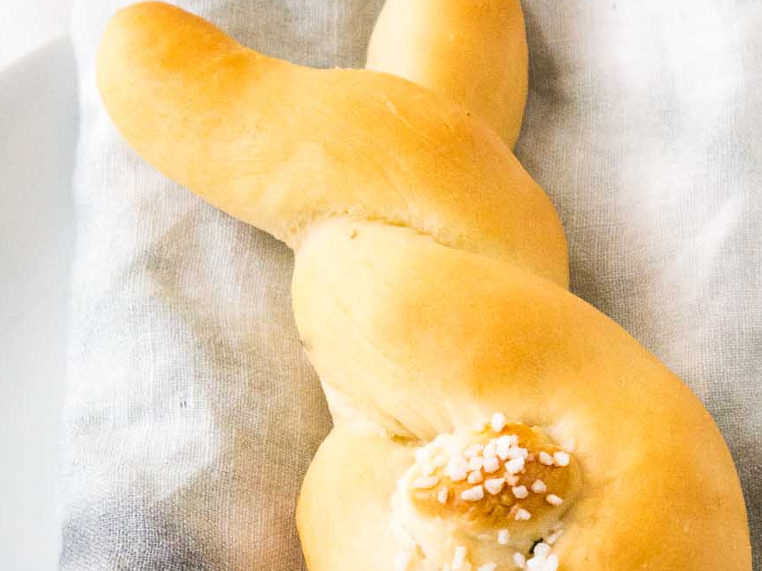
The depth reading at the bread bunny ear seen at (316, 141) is 42.7 centimeters.
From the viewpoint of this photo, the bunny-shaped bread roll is 39.2 centimeters away.
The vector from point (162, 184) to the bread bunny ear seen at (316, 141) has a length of 4.2 centimeters.
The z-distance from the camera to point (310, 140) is 42.8 centimeters.
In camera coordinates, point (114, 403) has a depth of 43.3 centimeters.
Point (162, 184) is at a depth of 45.5 centimeters.
